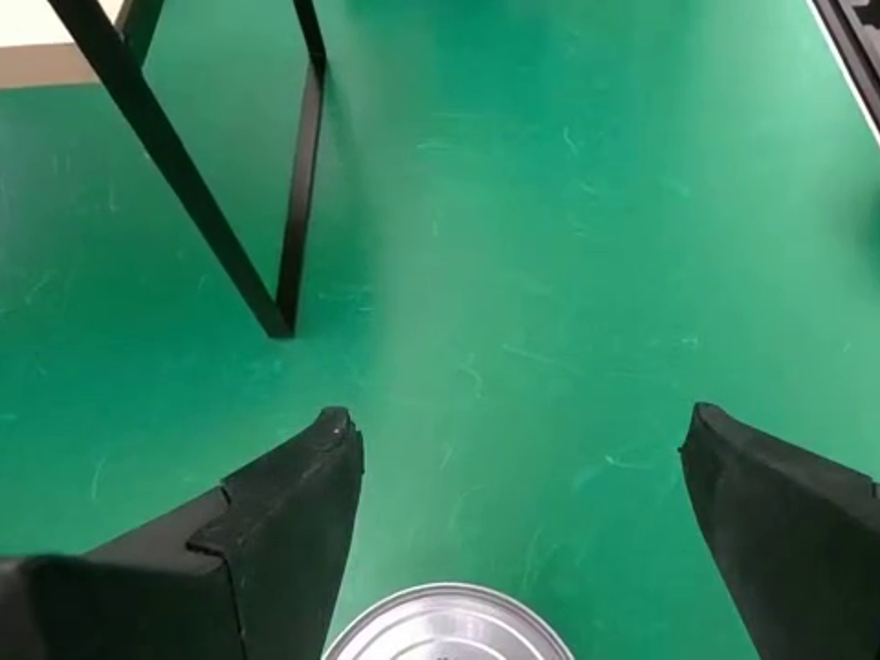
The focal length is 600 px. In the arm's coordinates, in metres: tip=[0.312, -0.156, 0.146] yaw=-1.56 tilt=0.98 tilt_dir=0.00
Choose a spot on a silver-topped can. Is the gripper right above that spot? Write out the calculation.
Silver-topped can: pixel (448, 626)
Where the gripper would land: (495, 601)
Offset right in the picture ≈ -0.016 m
Offset up in the picture ≈ -0.015 m
Picture right, in the arm's axes = (cos(yaw), sin(yaw)) = (cos(-1.56), sin(-1.56)) = (0.011, -1.000)
Picture up, in the arm's axes = (-sin(yaw), cos(yaw)) = (1.000, 0.011)
Move = offset right * picture right + offset up * picture up = -0.016 * (0.011, -1.000) + (-0.015) * (1.000, 0.011) = (-0.015, 0.016) m
Goal = tip + move = (0.312, -0.156) + (-0.015, 0.016) = (0.297, -0.140) m
Length of the move = sqrt((-0.015)^2 + 0.016^2) = 0.022 m
Lined up (within 0.02 m)? 0.022 >= 0.02, so no
